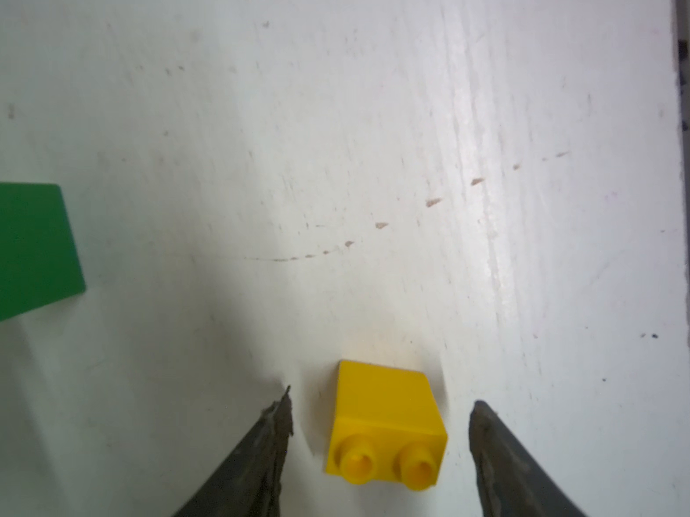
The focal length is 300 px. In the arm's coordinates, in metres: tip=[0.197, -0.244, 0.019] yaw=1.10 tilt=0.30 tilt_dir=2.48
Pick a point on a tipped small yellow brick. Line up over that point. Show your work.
Tipped small yellow brick: pixel (387, 424)
Where the gripper would land: (381, 417)
Offset right in the image ≈ 0.000 m
Offset up in the image ≈ 0.010 m, ignoring height (the point only appears below the landing spot because of the viewpoint)
Image right, in the arm's axes = (cos(yaw), sin(yaw)) = (cos(1.10), sin(1.10)) = (0.454, 0.891)
Image up, in the arm's axes = (-sin(yaw), cos(yaw)) = (-0.891, 0.454)
Move = offset right × image right + offset up × image up = 0.000 × (0.454, 0.891) + 0.010 × (-0.891, 0.454) = (-0.009, 0.005) m
Target = tip + move = (0.197, -0.244) + (-0.009, 0.005) = (0.188, -0.239) m
Distance to move = √((-0.009)² + 0.005²) = 0.010 m
Lined up to begin with (within 0.02 m)? 0.010 < 0.02, so yes
